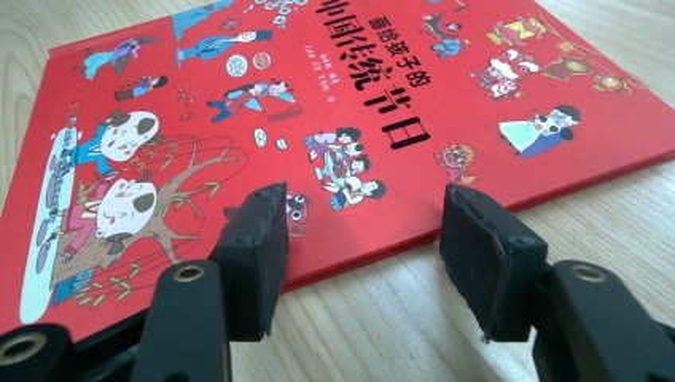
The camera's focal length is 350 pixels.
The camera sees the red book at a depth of 5.6 in.
